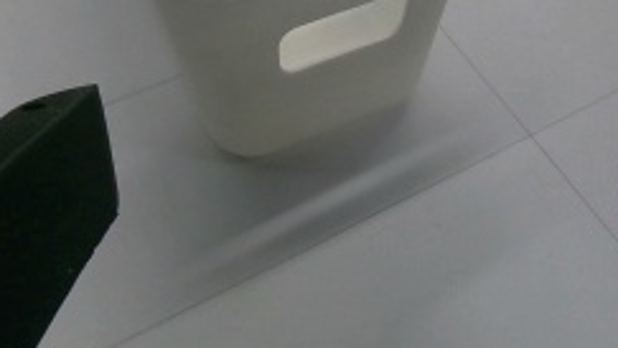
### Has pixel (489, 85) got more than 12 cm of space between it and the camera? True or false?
true

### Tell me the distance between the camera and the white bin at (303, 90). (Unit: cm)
17.9

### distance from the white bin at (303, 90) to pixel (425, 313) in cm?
8.5

